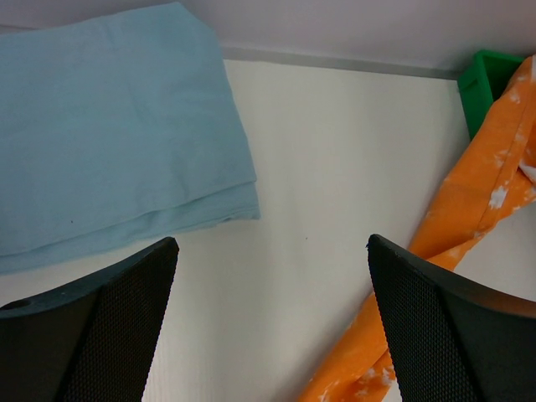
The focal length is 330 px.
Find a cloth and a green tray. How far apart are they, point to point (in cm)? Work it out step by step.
Cloth: at (123, 142), depth ~ 38.5 cm
Green tray: at (482, 83), depth ~ 54.2 cm
Gap across the image ~ 54.2 cm
Depth gap = 54.2 - 38.5 = 15.7 cm
Distance = sqrt(gap across the image**2 + depth gap**2) = sqrt(54.2**2 + 15.7**2) = 56.4 cm
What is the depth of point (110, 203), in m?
0.36
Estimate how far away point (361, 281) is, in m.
0.45
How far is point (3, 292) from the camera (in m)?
0.34
